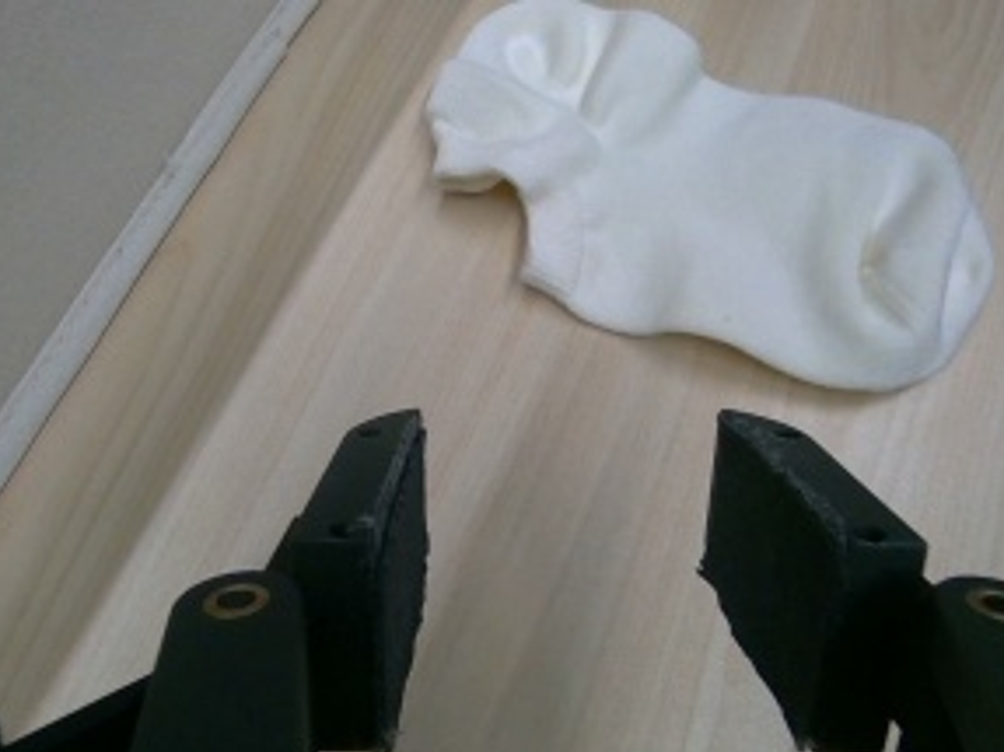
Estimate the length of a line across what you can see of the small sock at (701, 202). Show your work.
Real span ≈ 14.9 cm
Edges: (433, 88), (974, 318)
Span in the image = sqrt((974 - 433)^2 + (318 - 88)^2) = 588 px
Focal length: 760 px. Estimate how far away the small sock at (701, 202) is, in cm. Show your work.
Depth = focal length * real span / span in the image = 760 * 14.9 / 588 = 19.3 cm
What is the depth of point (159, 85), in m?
0.176
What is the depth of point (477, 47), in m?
0.216
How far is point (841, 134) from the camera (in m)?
0.208
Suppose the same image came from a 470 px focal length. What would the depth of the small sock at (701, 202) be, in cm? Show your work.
Depth = focal length * real span / span in the image = 470 * 14.9 / 588 = 11.9 cm
